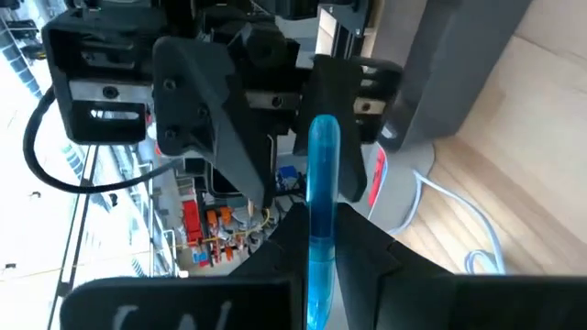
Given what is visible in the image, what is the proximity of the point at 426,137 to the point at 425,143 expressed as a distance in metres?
0.043

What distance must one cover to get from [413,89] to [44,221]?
3.882m

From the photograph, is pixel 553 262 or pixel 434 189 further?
pixel 434 189

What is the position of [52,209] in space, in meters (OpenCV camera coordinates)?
(-2.590, 0.445, 3.128)

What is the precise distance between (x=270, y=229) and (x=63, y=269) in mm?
1910

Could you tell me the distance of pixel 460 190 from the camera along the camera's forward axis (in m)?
0.358

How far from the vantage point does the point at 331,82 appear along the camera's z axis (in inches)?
5.59

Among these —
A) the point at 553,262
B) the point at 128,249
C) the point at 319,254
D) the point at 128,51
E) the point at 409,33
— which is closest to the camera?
the point at 319,254

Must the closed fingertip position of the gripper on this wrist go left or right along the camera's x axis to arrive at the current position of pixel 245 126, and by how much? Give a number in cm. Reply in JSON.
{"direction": "left", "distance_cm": 2.9}

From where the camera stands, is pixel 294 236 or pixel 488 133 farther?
pixel 488 133

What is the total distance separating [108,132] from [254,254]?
133 mm

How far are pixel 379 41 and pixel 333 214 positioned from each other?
34.9 centimetres

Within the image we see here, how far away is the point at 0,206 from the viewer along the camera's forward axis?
9.546 feet

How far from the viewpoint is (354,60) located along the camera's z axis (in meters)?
0.164

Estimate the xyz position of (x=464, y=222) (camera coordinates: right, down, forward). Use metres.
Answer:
(0.206, 0.067, 0.360)

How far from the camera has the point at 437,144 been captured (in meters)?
0.382

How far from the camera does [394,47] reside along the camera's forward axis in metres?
0.391

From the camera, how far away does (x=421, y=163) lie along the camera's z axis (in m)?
0.383

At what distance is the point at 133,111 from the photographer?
15.8 cm

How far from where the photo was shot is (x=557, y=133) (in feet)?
0.824

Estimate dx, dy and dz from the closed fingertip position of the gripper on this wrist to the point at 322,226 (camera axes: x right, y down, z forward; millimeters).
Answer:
(-1, 0, -12)

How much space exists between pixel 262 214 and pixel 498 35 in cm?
278.4

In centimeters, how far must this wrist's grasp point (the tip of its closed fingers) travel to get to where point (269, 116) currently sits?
8.6

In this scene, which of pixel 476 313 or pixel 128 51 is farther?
pixel 128 51

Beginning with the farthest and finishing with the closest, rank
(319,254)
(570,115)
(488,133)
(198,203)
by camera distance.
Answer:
(198,203)
(488,133)
(570,115)
(319,254)

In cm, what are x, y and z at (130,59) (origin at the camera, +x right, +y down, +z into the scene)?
(-8.0, -5.3, 14.2)

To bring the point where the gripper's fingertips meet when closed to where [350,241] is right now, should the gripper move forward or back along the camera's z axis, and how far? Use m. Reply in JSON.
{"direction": "back", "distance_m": 0.029}
